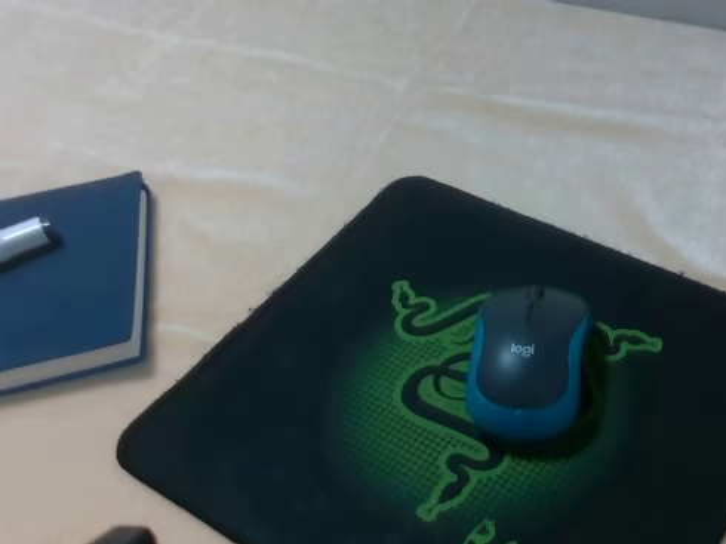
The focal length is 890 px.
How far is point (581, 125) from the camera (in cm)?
58.1
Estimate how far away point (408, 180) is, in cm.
56.0
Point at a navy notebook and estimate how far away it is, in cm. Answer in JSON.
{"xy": [74, 304], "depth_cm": 49.6}
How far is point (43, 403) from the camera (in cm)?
47.2
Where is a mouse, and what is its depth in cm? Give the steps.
Location: (531, 329)
Endpoints: (471, 355), (581, 370)
Size in pixels = sqrt((581 - 471)^2 + (370 - 355)^2) = 111 px
Actual size ≈ 5.3 cm
Depth = focal length * actual size / size in pixels = 890 * 5.3 / 111 = 42.5 cm
